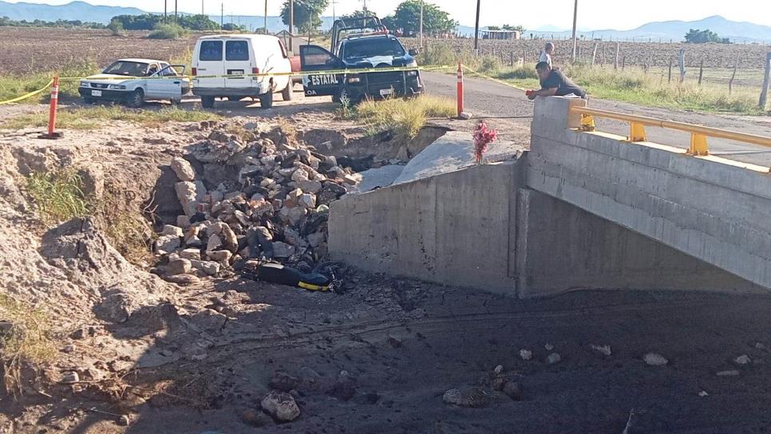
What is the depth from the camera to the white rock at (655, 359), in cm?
1022.7
